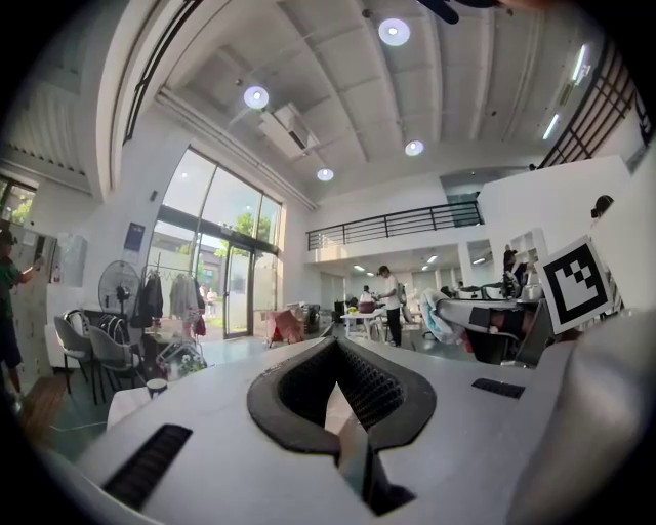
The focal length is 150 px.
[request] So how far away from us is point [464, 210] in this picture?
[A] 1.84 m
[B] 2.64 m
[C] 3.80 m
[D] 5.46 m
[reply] C
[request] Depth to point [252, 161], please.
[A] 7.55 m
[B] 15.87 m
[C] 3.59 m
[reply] C
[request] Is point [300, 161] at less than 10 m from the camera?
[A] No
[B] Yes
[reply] B
